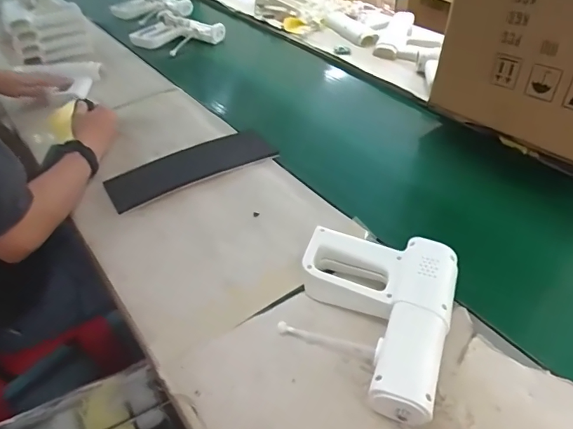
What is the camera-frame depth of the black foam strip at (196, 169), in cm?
78.9
